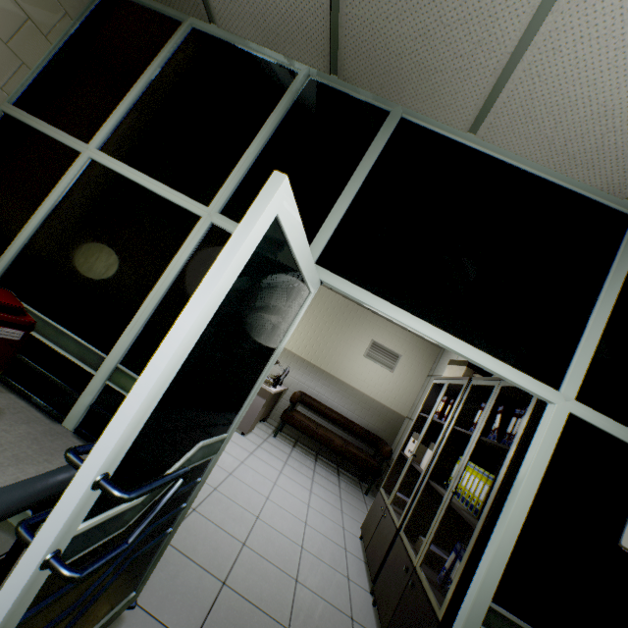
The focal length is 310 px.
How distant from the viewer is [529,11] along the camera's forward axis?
135 cm

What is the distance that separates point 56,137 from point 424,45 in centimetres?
243

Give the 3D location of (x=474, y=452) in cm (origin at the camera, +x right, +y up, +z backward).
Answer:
(152, -132, -298)

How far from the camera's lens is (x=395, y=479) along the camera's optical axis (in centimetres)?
402

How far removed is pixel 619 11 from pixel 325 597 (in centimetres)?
382

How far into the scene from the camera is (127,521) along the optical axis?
3.70ft

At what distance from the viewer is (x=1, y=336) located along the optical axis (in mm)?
1386

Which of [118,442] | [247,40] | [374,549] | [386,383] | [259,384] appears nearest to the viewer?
[118,442]

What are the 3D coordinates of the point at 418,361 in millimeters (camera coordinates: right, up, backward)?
(2326, -1059, -6988)

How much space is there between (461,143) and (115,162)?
229 centimetres

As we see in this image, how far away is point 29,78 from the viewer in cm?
229

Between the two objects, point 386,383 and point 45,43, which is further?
point 386,383

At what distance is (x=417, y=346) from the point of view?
7055 millimetres

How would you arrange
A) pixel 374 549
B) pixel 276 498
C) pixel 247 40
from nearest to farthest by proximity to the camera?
pixel 247 40
pixel 374 549
pixel 276 498

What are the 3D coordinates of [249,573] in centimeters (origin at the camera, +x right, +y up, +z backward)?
(-47, -189, -229)

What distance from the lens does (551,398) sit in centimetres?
168

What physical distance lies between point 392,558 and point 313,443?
4114 mm

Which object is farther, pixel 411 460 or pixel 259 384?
pixel 411 460

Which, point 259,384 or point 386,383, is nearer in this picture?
point 259,384

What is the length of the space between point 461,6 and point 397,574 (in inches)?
145

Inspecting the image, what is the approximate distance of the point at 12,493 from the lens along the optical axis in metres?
0.97

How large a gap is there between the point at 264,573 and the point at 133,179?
9.78ft

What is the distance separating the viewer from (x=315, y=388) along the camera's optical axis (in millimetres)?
6980
